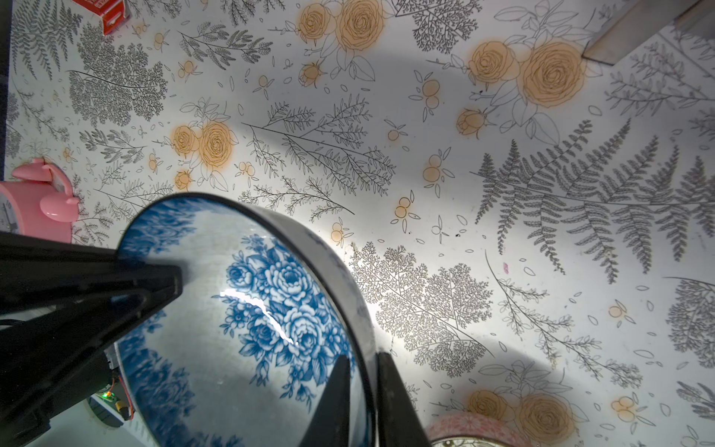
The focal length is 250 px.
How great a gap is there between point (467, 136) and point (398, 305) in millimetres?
140

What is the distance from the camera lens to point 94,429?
0.34 meters

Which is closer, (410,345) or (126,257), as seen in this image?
(126,257)

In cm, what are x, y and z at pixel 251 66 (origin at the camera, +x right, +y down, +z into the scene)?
(-10.4, -14.1, 23.7)

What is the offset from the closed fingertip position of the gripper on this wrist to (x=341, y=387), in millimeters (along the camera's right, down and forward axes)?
(-6, -5, -19)

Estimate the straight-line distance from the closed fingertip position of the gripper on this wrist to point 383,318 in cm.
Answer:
13.3

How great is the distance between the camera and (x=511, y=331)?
19.6 centimetres

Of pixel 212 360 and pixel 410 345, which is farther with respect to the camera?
pixel 410 345

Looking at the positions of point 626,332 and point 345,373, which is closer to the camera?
point 345,373

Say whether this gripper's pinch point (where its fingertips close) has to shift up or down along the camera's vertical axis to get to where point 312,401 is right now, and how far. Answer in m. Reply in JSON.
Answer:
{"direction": "down", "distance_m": 0.025}

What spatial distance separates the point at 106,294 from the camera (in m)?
0.09

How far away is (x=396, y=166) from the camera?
209 mm

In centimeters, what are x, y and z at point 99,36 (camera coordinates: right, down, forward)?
(-29.8, -20.1, 28.5)

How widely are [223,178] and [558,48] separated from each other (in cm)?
29.7

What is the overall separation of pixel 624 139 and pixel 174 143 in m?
0.39

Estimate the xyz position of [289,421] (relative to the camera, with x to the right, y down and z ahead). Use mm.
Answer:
(-33, 84, 114)

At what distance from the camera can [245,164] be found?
248 mm

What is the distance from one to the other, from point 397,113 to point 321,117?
0.07 metres

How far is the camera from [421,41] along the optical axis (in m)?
0.20

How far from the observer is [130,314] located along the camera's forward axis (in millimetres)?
97

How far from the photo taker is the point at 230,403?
11.6 centimetres

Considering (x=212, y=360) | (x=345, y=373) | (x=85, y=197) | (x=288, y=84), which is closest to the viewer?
(x=345, y=373)

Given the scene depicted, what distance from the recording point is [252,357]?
12.4 cm

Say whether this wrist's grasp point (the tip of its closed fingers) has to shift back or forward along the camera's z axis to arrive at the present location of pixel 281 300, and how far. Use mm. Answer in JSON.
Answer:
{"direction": "forward", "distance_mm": 27}

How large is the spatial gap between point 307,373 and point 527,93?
220 mm

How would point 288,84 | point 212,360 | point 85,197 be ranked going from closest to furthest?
point 212,360 → point 288,84 → point 85,197

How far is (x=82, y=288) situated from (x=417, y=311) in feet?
0.66
